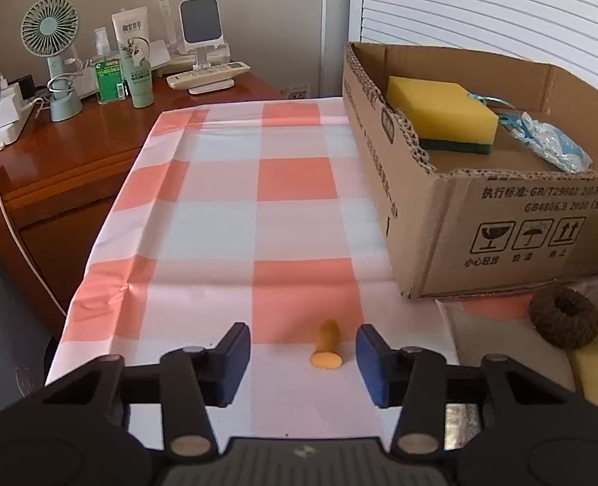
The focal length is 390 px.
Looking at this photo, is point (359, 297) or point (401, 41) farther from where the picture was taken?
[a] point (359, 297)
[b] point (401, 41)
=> b
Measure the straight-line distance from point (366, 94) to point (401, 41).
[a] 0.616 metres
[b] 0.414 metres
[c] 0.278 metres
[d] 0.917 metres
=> a
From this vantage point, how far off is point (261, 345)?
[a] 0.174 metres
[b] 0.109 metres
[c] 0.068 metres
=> a
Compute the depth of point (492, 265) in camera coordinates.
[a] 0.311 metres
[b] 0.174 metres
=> b
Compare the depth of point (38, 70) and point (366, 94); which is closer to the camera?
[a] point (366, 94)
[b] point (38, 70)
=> a
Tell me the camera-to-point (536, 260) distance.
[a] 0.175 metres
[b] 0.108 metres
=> a
